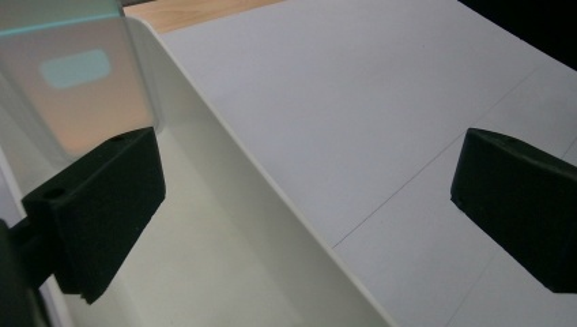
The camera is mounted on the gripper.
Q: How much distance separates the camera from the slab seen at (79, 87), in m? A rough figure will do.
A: 0.21 m.
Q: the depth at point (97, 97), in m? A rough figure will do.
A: 0.22 m.
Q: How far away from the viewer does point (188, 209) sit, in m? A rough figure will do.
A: 0.22 m.
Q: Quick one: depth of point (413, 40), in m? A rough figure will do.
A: 0.43 m.
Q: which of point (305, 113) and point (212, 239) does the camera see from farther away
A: Point (305, 113).
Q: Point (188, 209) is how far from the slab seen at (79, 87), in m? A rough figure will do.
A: 0.11 m.
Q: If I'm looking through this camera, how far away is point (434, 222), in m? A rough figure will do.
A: 0.26 m.
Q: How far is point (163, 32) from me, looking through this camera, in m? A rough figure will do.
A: 0.37 m.
